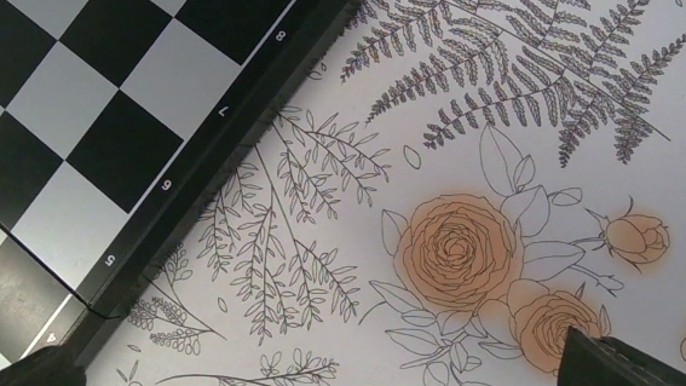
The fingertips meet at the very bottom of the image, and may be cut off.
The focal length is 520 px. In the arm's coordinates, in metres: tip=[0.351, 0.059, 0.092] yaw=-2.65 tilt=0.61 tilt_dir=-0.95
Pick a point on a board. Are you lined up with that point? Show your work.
Board: at (64, 40)
Spot straight below the gripper: (357, 327)
Offset right in the picture ≈ -0.105 m
Offset up in the picture ≈ 0.101 m
Picture right, in the arm's axes = (cos(yaw), sin(yaw)) = (cos(-2.65), sin(-2.65)) = (-0.882, -0.472)
Picture up, in the arm's axes = (-sin(yaw), cos(yaw)) = (0.472, -0.882)
Move = offset right · picture right + offset up · picture up = -0.105 · (-0.882, -0.472) + 0.101 · (0.472, -0.882) = (0.140, -0.040) m
New position = tip + move = (0.351, 0.059) + (0.140, -0.040) = (0.491, 0.019) m
Distance to move = √(0.140² + (-0.040)²) = 0.146 m
Lined up (within 0.02 m)? 0.146 ≥ 0.02, so no
